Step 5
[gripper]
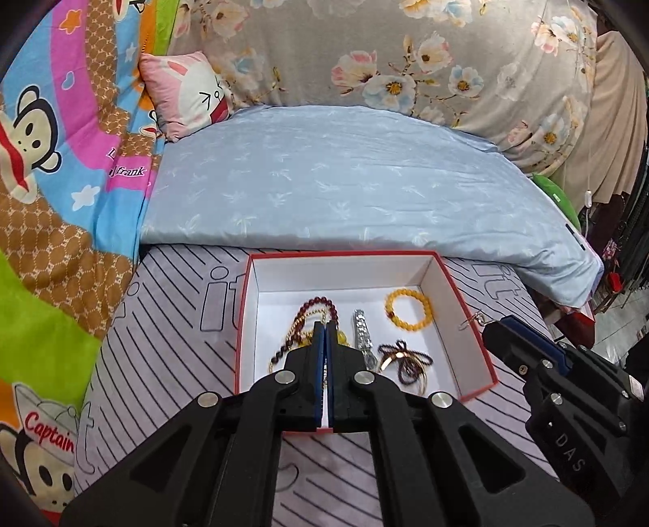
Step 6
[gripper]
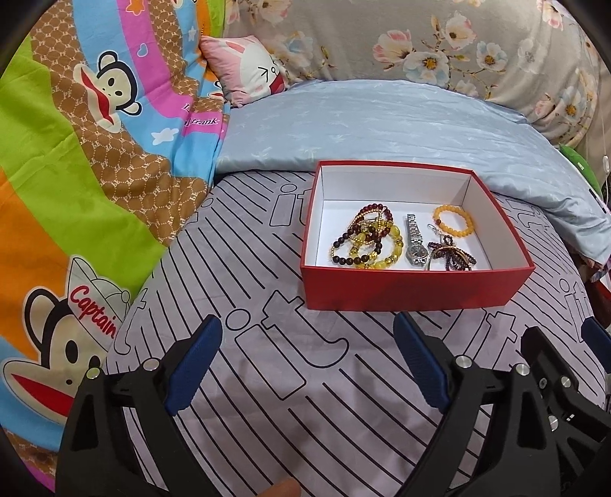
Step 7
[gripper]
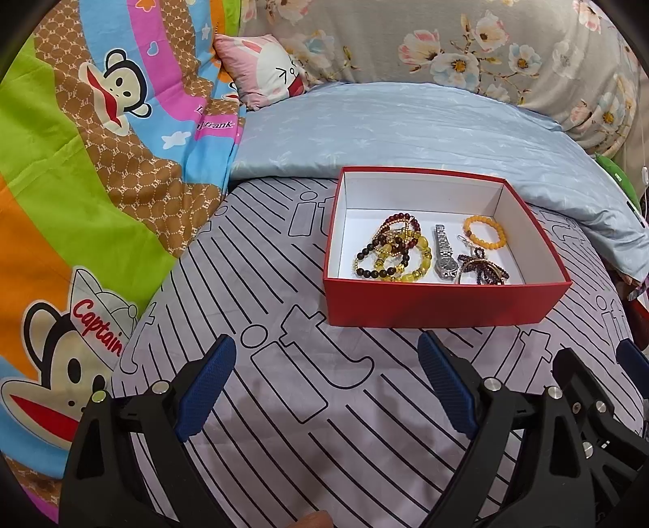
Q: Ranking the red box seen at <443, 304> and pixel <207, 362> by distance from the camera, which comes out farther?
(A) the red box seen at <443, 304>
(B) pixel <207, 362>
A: A
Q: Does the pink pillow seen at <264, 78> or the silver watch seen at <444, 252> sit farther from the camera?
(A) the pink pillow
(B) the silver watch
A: A
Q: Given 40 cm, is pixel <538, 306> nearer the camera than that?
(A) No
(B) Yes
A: B
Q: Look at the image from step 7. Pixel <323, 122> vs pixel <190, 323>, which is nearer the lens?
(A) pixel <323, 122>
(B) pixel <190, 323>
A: B
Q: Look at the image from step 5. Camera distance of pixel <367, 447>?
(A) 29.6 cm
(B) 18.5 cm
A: B
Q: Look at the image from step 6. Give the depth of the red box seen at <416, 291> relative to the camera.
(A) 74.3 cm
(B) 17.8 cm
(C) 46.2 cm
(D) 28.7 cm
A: B
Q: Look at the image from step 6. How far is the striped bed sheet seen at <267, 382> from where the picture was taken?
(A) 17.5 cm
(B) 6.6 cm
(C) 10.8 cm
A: A
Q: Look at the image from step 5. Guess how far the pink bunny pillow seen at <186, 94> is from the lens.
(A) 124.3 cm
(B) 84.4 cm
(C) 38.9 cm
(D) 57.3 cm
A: D
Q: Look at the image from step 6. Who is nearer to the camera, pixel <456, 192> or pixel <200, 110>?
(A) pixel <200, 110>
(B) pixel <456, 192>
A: B
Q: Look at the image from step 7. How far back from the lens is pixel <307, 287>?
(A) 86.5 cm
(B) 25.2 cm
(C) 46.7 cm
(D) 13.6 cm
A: B
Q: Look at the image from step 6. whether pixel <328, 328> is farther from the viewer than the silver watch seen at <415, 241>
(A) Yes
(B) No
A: B
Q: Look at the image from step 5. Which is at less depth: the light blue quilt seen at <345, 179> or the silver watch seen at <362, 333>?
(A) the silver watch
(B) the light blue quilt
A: A
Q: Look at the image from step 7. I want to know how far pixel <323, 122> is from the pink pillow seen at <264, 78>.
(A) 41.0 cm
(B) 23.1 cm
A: A
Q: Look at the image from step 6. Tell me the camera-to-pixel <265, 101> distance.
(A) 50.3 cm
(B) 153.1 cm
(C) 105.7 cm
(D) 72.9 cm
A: D
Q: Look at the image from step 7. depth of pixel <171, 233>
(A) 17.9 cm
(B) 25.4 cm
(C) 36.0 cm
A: C
